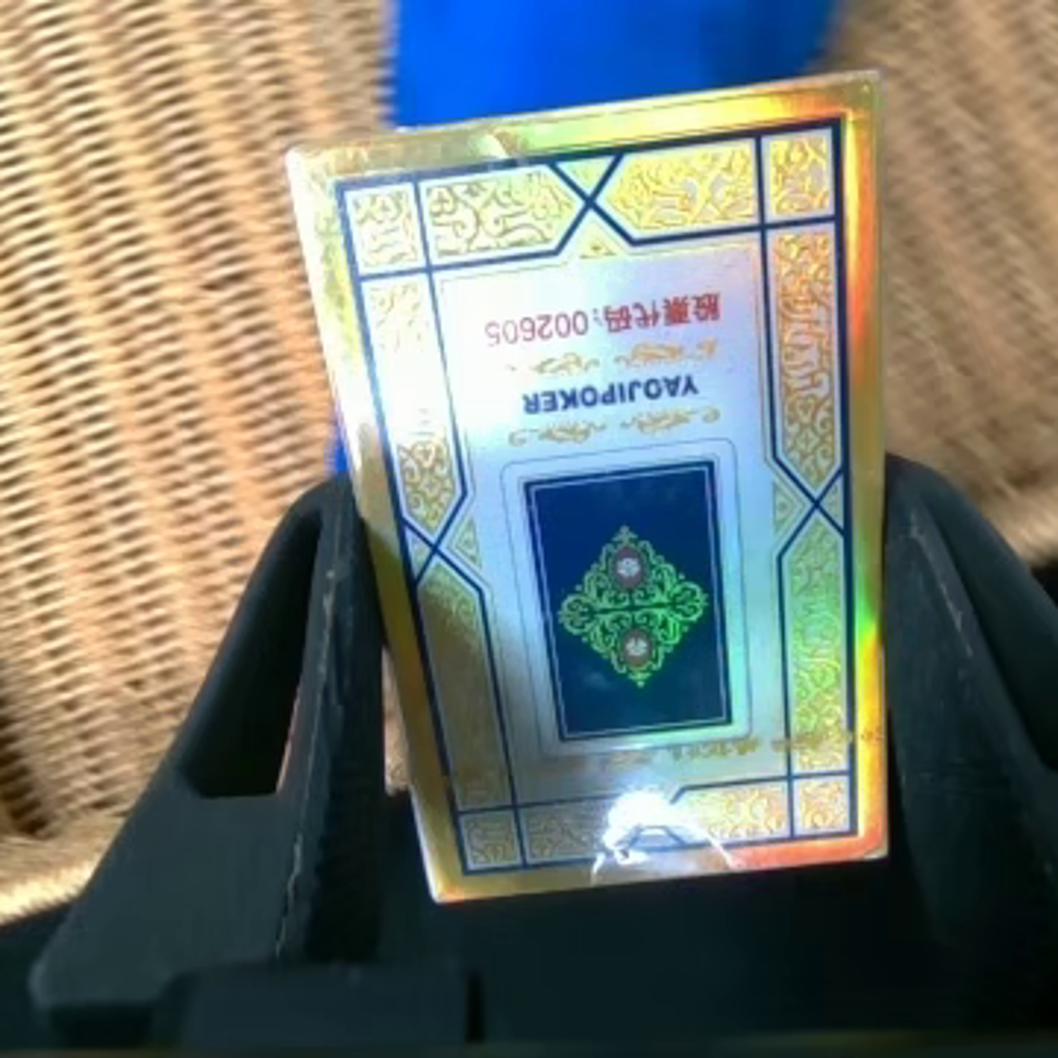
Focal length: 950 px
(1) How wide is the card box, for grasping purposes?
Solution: 2 inches
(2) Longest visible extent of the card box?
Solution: 4 inches
